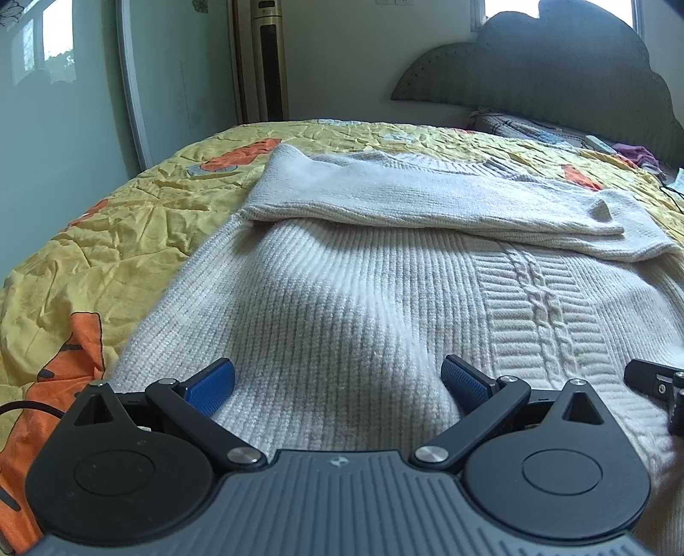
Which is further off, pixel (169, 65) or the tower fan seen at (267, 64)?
The tower fan seen at (267, 64).

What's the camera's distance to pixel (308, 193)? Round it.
26 cm.

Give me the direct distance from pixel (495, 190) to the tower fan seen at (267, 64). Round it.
123 cm.

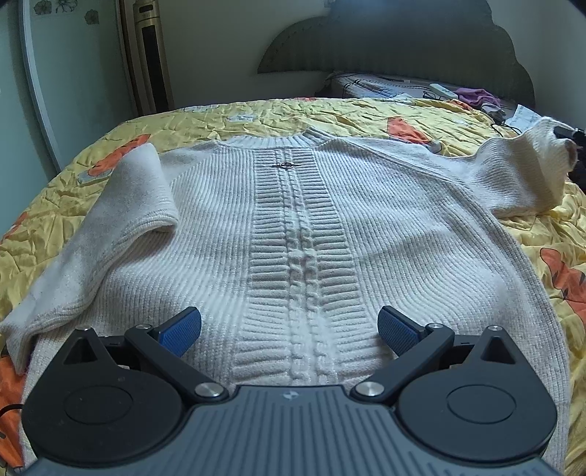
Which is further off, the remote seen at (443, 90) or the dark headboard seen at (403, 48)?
The dark headboard.

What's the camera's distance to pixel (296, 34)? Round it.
115 cm.

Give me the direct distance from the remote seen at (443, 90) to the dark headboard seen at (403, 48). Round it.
47 cm.

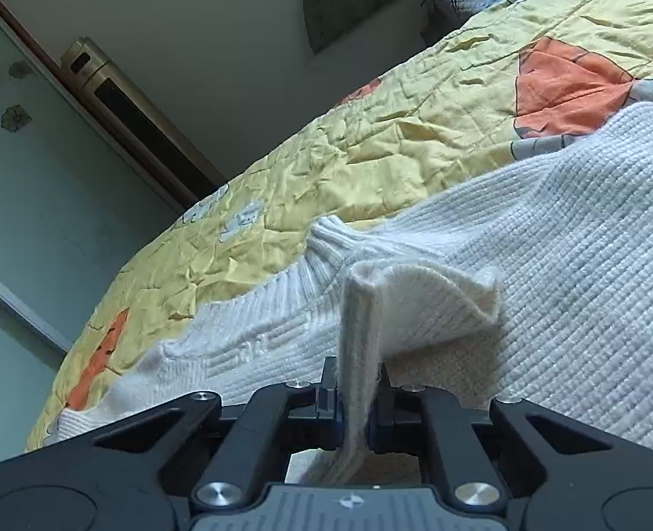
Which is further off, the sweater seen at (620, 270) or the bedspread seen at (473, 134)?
The bedspread.

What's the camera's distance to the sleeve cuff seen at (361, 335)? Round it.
11 cm.

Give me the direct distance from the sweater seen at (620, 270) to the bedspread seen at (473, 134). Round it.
20 cm.

